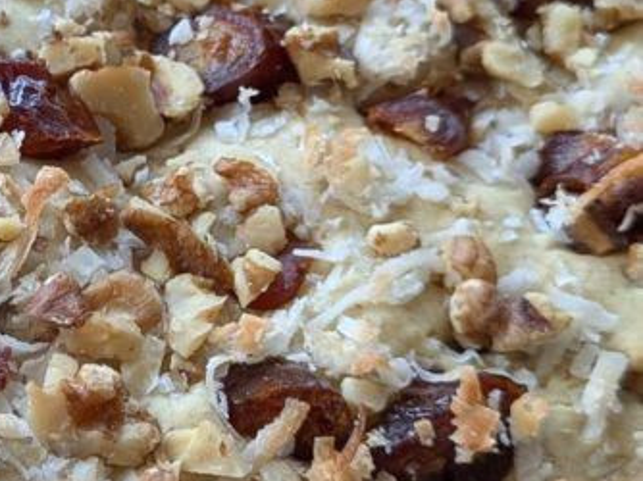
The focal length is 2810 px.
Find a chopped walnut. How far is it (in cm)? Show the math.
Pixel: (501, 318)
Edges: (449, 308), (563, 328)
Apparent size = √((563 − 449)² + (328 − 308)²) = 116 px
Actual size ≈ 1.3 cm
Distance = focal length × actual size ÷ apparent size = 2810 × 1.3 ÷ 116 = 31.5 cm
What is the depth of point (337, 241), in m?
0.32
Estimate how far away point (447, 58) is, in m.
0.34
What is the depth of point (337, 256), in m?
0.32
